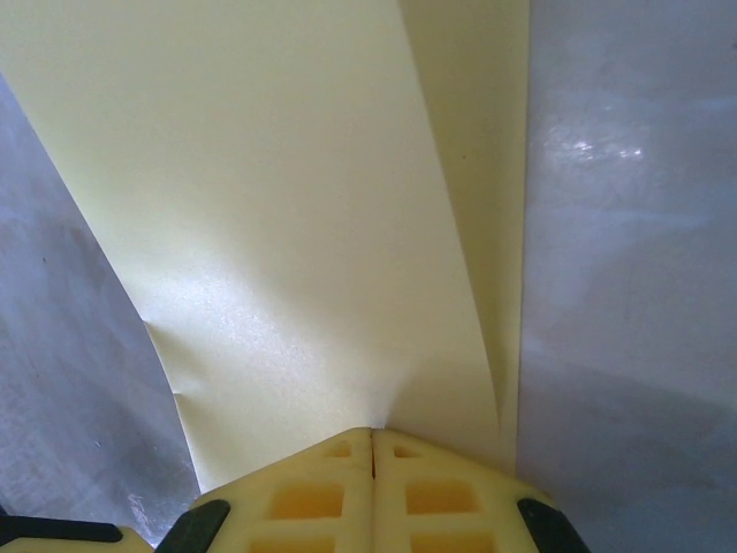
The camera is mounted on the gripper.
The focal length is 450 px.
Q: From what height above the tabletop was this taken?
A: Around 63 millimetres
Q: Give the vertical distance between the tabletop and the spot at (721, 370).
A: Around 0 millimetres
